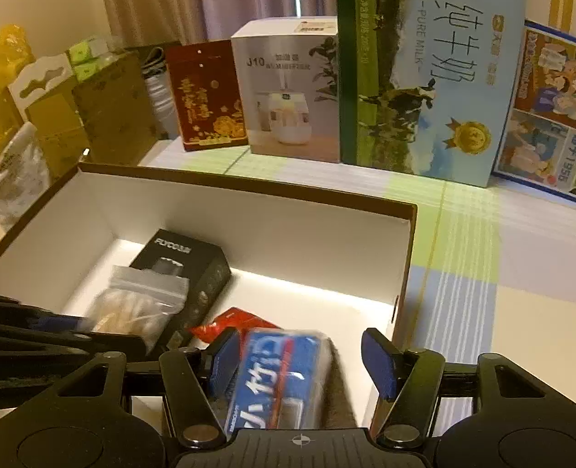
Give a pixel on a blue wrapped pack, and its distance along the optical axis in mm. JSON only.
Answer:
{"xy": [277, 377], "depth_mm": 205}

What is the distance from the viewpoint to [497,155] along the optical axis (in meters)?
0.388

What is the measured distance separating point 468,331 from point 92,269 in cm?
40.7

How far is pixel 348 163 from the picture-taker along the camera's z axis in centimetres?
44.7

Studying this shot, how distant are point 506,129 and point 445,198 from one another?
0.130m

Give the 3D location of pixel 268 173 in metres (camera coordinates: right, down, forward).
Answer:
(-0.026, -0.080, 0.452)

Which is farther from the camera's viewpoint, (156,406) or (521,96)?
(521,96)

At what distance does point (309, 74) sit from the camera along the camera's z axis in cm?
37.4

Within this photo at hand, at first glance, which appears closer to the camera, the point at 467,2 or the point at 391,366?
the point at 391,366

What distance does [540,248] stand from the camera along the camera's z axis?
31.3 cm

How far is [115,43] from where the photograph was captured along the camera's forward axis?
105.5cm

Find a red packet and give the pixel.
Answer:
[226,321]

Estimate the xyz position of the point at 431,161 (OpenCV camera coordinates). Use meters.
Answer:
(0.180, -0.093, 0.399)

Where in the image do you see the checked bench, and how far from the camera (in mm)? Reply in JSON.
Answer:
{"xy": [507, 264], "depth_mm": 305}

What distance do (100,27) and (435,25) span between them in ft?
5.957

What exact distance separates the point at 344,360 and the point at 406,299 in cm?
8.5

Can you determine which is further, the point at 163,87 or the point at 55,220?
the point at 163,87

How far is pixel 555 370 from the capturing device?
21.6 cm

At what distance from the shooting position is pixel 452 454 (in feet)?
0.149

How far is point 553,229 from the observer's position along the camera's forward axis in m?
0.329
